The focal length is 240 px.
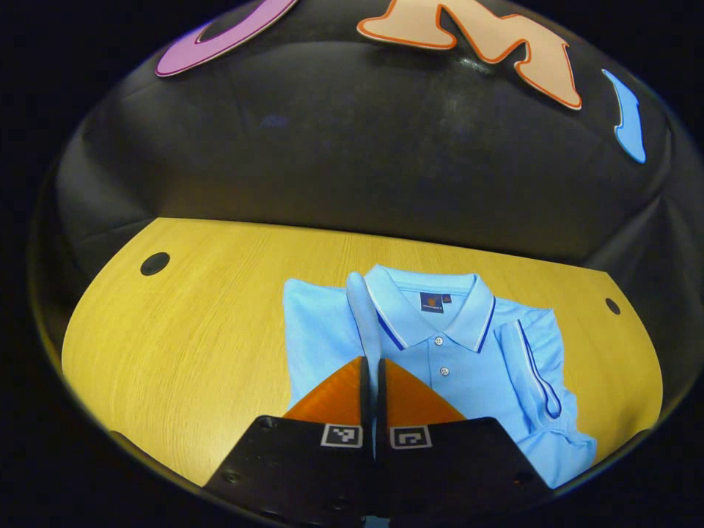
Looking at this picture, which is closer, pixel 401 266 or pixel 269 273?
pixel 269 273

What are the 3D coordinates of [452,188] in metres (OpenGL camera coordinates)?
(0.128, 0.113, -0.269)

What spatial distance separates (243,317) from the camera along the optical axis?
20.6cm

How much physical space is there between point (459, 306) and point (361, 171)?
211 millimetres

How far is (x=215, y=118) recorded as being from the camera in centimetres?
20.1

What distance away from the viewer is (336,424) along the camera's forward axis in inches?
2.80

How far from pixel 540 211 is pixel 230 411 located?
0.472 metres

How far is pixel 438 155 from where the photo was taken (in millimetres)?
240

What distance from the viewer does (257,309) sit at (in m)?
0.216

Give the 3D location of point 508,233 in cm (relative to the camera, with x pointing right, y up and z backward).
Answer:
(24.7, 5.7, -31.1)

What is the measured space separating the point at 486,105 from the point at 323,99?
18.8cm

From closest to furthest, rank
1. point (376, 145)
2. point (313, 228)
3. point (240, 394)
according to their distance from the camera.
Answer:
point (240, 394) < point (376, 145) < point (313, 228)

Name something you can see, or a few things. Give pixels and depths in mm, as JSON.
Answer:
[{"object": "light blue polo shirt", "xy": [451, 367], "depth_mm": 174}, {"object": "wooden table", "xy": [202, 331], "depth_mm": 186}]

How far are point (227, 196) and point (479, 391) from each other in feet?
1.295

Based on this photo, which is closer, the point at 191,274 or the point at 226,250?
the point at 191,274

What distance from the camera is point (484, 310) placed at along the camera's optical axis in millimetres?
220

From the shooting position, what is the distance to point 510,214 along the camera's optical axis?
0.286 m

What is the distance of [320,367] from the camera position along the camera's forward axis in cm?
16.4
